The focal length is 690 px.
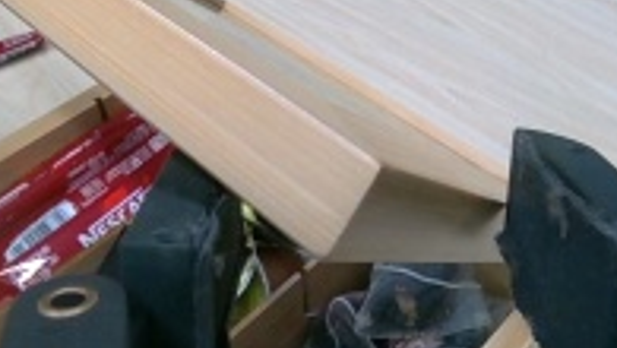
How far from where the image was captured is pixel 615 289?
0.232 feet

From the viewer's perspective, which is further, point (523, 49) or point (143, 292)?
point (523, 49)

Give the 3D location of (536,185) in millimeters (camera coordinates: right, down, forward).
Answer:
(29, 1, 89)

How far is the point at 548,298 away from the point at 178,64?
0.176 ft

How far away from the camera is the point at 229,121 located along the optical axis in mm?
78

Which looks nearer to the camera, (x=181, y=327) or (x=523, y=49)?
(x=181, y=327)

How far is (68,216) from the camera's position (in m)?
0.29

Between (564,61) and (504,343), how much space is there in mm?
271

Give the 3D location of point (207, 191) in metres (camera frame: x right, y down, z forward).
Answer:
(-0.012, 0.002, 0.083)

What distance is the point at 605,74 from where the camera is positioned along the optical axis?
1.461ft

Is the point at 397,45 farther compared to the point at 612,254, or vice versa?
the point at 397,45

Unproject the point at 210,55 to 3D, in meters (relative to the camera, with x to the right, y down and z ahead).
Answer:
(-0.011, -0.014, 0.080)

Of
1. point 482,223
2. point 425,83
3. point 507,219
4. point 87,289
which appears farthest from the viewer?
point 425,83

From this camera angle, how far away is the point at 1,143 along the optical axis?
312mm

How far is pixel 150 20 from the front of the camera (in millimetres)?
83

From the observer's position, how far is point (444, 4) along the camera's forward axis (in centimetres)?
49.8

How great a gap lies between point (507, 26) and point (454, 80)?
7.2cm

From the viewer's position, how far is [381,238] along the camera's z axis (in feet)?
0.27

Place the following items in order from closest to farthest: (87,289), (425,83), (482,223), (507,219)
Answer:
1. (87,289)
2. (507,219)
3. (482,223)
4. (425,83)

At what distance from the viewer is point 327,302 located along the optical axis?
11.09 inches

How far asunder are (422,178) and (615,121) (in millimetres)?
380

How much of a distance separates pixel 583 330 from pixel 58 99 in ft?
1.36

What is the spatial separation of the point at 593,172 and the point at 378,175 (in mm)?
32
